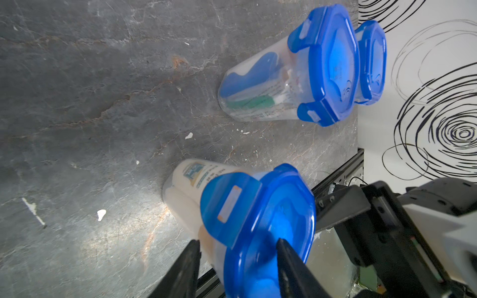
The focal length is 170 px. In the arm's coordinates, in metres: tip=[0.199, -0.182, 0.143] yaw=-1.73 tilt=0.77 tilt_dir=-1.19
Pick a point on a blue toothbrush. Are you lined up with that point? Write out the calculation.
Blue toothbrush: at (248, 75)
Going straight down, the gripper lands at: (237, 245)
Offset right in the picture ~ 0.077 m
Offset up in the picture ~ 0.120 m
Picture right, in the arm's axes = (cos(yaw), sin(yaw)) = (cos(-1.73), sin(-1.73)) = (-0.159, -0.987)
Picture up, in the arm's axes = (-sin(yaw), cos(yaw)) = (0.987, -0.159)
Move = offset right * picture right + offset up * picture up = 0.077 * (-0.159, -0.987) + 0.120 * (0.987, -0.159) = (0.106, -0.095) m
Target = tip + move = (0.199, -0.182) + (0.106, -0.095) = (0.305, -0.277) m
Length of the move = sqrt(0.106**2 + (-0.095)**2) = 0.142 m
Lined up (within 0.02 m)? 0.142 >= 0.02, so no
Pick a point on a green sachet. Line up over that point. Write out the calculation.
Green sachet: at (248, 102)
Going straight down, the gripper lands at: (237, 245)
Offset right in the picture ~ 0.079 m
Offset up in the picture ~ 0.092 m
Picture right, in the arm's axes = (cos(yaw), sin(yaw)) = (cos(-1.73), sin(-1.73)) = (-0.159, -0.987)
Picture up, in the arm's axes = (-sin(yaw), cos(yaw)) = (0.987, -0.159)
Move = offset right * picture right + offset up * picture up = 0.079 * (-0.159, -0.987) + 0.092 * (0.987, -0.159) = (0.078, -0.093) m
Target = tip + move = (0.199, -0.182) + (0.078, -0.093) = (0.277, -0.275) m
Length of the move = sqrt(0.078**2 + (-0.093)**2) = 0.121 m
Lined up before moving (within 0.02 m)? 0.121 >= 0.02, so no
